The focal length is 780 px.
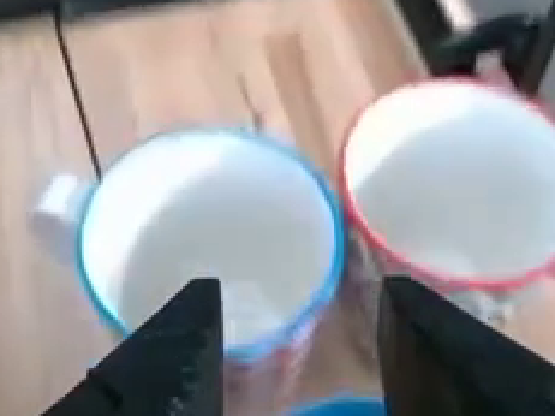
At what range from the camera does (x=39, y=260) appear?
0.409 meters

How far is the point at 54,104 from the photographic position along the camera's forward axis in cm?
46.6

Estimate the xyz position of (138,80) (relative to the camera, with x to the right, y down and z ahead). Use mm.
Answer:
(-87, -79, 478)

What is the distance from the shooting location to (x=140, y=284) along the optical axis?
24.3cm

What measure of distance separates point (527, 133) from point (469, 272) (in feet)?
0.207

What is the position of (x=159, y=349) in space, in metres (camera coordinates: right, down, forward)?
(-0.012, 0.015, 0.081)

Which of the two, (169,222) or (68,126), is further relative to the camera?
(68,126)

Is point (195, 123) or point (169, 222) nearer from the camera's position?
point (169, 222)

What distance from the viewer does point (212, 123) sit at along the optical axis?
1.510 ft

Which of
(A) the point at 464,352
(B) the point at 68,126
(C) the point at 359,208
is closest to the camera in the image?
(A) the point at 464,352

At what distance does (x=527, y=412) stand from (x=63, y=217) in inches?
8.59

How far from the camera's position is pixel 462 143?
0.281 meters

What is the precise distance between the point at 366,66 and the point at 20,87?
21.5 centimetres

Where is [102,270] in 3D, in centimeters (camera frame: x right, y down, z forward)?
(-5.5, 1.9, 24.3)

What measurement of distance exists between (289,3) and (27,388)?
29.2 centimetres

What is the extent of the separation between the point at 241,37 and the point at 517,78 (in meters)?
0.170

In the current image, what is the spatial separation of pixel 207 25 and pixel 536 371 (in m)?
0.451

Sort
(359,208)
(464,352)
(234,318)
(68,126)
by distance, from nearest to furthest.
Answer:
(464,352), (234,318), (359,208), (68,126)

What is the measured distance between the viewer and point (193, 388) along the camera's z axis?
7.3cm

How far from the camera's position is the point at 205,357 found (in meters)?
0.081

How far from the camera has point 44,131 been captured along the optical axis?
0.455m

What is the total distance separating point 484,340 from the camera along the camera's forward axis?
0.283ft

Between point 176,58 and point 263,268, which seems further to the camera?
point 176,58
